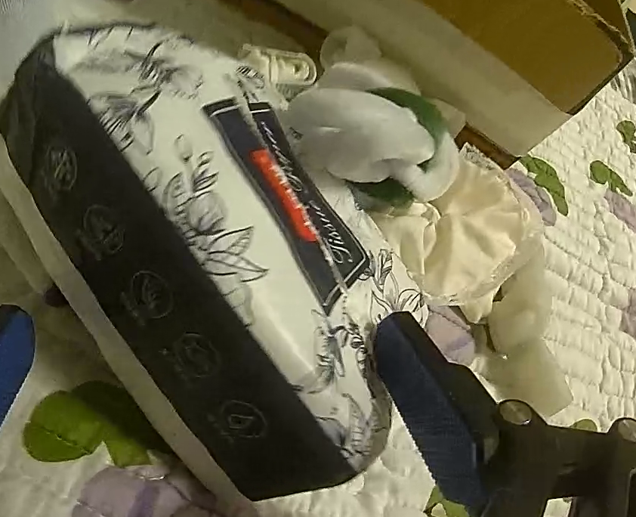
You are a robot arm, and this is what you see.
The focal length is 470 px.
Prompt: What depth would a depth sensor at the camera report for point 505,471 (cm)? Roughly is fine. Just the number.
Response: 7

Prompt: Camera distance of point 494,133 (cm)? Roughly is fine. Just the number.
Response: 23

Prompt: In terms of depth, which comes first from the camera: point 307,173 or point 404,492?
Response: point 307,173

Prompt: Which has more distance from the camera: point 378,469 or point 461,332?
Response: point 461,332

Prompt: Could you estimate how far point 535,270 is from the camera (cm)? Roughly is fine. Just the number.
Response: 21

Prompt: Give an estimate of the distance between point 494,133 and point 378,469. Use cm. Roughly is fine. Just the number.
Response: 17

Prompt: Tell me the distance between point 505,471 and point 307,173. Use cm. Roughly is fine. Just the number.
Response: 8

